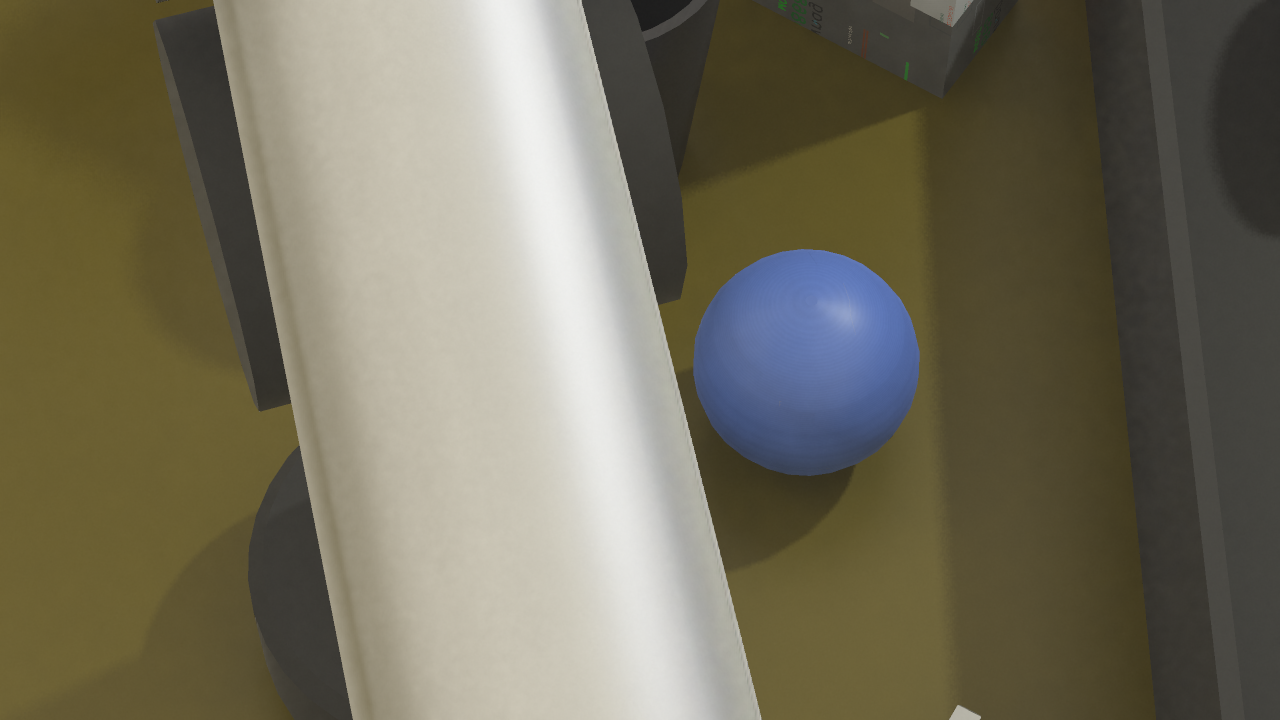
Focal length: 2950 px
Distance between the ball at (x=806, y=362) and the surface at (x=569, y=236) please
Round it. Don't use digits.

Eleven inches.

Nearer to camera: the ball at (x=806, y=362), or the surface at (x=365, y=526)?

The surface at (x=365, y=526).

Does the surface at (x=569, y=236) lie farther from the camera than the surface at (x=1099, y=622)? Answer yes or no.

No.

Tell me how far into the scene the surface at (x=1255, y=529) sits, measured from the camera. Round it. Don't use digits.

Twenty-nine inches.

